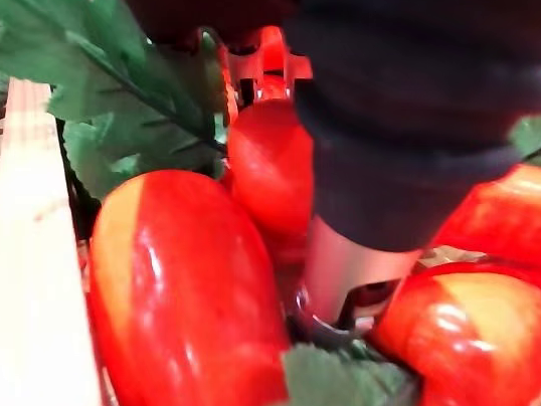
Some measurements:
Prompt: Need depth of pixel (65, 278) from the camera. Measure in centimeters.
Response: 6.9 centimeters.

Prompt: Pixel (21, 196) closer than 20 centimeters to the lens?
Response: Yes.

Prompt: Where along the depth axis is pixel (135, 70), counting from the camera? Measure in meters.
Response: 0.091 meters.

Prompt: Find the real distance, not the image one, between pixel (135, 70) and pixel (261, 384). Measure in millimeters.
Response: 89 millimeters.

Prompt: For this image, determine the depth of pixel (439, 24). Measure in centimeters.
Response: 4.0 centimeters.

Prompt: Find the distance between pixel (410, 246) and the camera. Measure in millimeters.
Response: 65 millimeters.

